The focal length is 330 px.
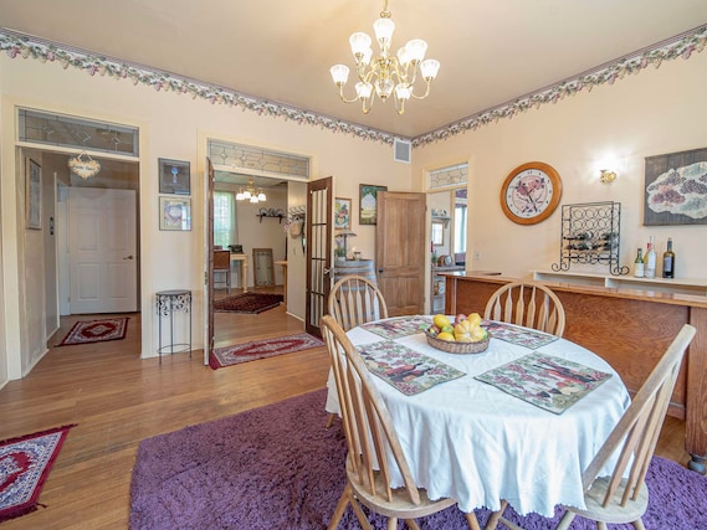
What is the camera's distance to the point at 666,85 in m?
2.51

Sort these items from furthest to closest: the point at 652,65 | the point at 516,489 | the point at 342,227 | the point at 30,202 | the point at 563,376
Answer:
the point at 342,227
the point at 30,202
the point at 652,65
the point at 563,376
the point at 516,489

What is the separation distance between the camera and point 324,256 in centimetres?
404

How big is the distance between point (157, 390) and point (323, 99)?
3.37 meters

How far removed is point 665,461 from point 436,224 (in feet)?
19.0

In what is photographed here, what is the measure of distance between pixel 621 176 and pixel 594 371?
2.51m

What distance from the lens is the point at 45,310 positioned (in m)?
3.86

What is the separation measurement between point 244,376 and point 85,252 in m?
4.21

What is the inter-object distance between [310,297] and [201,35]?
295cm

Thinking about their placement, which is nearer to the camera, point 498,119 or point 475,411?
point 475,411

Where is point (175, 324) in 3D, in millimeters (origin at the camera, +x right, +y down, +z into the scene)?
(-1866, 622, 3592)

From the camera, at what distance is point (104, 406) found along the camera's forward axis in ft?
8.20

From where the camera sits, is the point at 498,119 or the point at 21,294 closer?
the point at 21,294

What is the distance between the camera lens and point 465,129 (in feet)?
13.7

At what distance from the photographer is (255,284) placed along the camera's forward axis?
8.14 metres

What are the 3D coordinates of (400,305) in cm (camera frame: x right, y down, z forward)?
(70, 58, 473)

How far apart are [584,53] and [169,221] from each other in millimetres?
4232

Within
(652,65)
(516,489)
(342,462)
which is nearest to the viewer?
(516,489)

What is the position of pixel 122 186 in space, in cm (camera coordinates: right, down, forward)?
(-377, -130, 553)

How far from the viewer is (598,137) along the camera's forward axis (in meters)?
2.94

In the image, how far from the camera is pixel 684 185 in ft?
8.05

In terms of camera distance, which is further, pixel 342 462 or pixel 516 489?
pixel 342 462

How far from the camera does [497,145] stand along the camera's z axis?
3.81 meters
